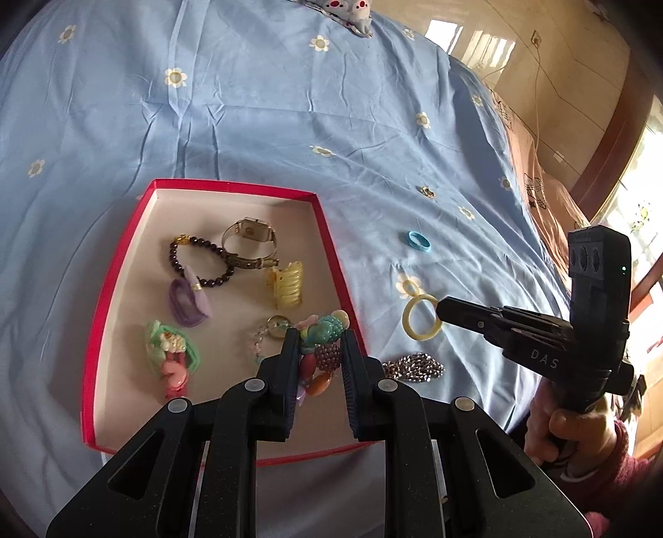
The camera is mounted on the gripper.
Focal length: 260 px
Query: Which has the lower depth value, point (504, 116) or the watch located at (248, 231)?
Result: the watch located at (248, 231)
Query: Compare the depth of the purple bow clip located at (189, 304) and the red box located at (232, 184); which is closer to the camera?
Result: the purple bow clip
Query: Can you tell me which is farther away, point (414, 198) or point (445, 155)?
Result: point (445, 155)
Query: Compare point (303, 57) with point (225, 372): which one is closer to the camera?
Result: point (225, 372)
